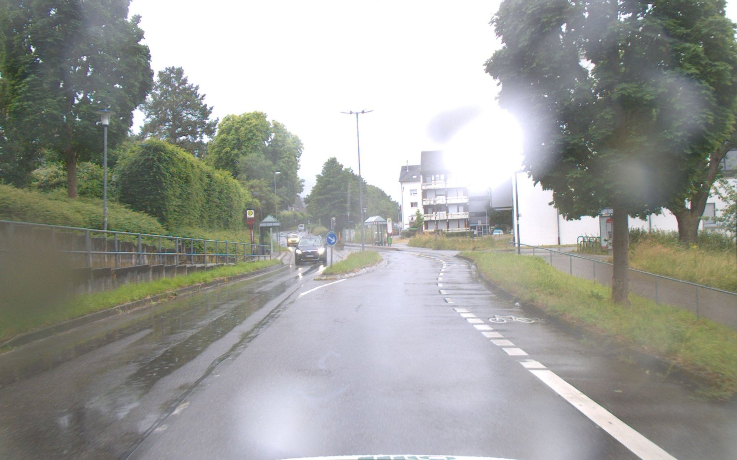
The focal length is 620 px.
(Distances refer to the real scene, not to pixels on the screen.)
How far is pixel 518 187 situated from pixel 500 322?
124 feet

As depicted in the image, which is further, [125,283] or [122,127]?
[122,127]

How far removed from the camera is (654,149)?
11465 mm

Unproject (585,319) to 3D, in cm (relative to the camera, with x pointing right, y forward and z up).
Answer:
(338, 993, -142)

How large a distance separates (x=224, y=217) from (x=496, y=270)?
29.3 metres

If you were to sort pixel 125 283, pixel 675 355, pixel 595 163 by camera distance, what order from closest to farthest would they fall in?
pixel 675 355
pixel 595 163
pixel 125 283

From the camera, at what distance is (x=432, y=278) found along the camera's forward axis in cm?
2093

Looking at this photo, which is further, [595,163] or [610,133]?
[595,163]

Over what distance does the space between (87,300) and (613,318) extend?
10.3 metres

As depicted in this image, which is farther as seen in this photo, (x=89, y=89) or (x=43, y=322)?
(x=89, y=89)

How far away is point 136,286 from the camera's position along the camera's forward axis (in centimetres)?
1619

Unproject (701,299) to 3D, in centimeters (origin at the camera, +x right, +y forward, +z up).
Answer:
(1085, 2055, -230)

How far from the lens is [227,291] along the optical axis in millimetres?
22854

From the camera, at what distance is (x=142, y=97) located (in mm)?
25356

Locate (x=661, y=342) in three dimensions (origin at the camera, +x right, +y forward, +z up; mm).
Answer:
(3521, 7605, -1359)

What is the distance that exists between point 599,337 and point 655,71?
594 centimetres

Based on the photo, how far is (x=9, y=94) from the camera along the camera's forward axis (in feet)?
77.1

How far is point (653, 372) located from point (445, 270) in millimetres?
17070

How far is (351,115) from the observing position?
3610 centimetres

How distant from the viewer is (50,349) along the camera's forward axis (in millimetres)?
10489

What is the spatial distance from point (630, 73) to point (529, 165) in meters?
2.77

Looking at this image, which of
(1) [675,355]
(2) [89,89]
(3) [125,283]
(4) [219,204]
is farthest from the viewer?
(4) [219,204]

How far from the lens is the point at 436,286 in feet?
58.3
